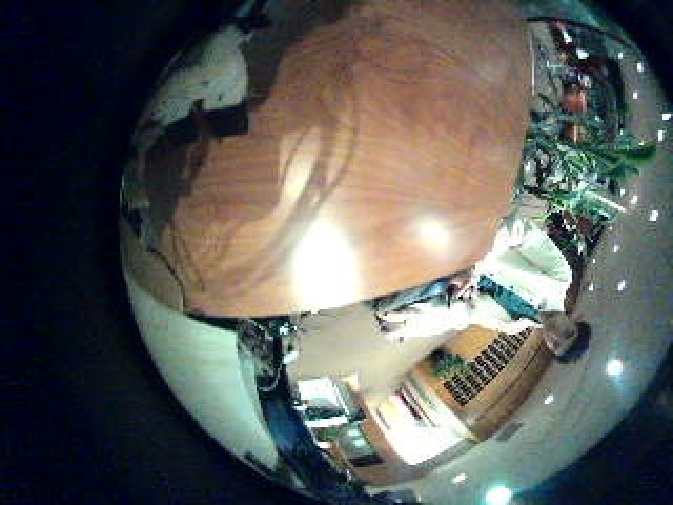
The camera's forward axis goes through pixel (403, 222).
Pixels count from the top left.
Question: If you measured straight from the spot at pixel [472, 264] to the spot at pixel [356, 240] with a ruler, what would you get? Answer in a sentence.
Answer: As the crow flies, the spot at pixel [472, 264] to the spot at pixel [356, 240] is 23.5 cm.

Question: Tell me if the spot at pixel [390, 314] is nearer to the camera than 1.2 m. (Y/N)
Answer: Y

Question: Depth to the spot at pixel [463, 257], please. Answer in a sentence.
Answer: In this image, the depth of the spot at pixel [463, 257] is roughly 24.8 cm.

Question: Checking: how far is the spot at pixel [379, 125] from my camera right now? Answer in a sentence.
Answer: Relative to the camera, the spot at pixel [379, 125] sits at a depth of 10.3 cm.

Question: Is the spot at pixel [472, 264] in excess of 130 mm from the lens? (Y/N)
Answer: Y

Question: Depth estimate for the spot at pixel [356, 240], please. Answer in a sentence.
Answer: The z-distance from the camera to the spot at pixel [356, 240] is 13.3 cm.

